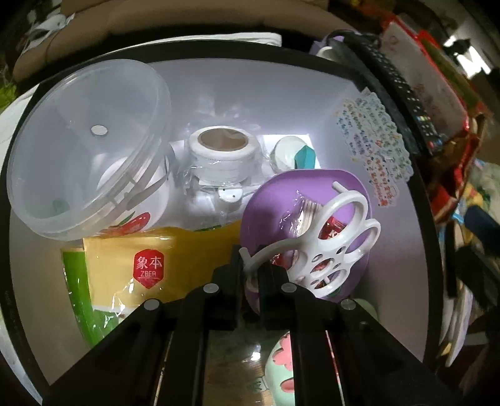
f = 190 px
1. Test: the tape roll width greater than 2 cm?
yes
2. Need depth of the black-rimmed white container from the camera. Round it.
roughly 16 cm
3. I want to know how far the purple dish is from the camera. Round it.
roughly 15 cm
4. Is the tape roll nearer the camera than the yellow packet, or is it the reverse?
the yellow packet
